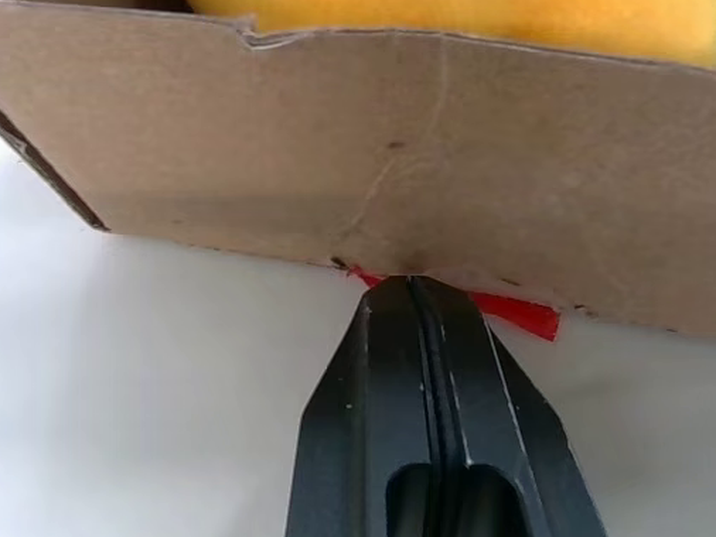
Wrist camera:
depth at point (x=412, y=106) = 60 mm
point (x=664, y=351) observed depth = 100 mm
point (x=664, y=351) ↔ point (x=695, y=185) distance = 48 mm
point (x=695, y=185) camera range = 62 mm
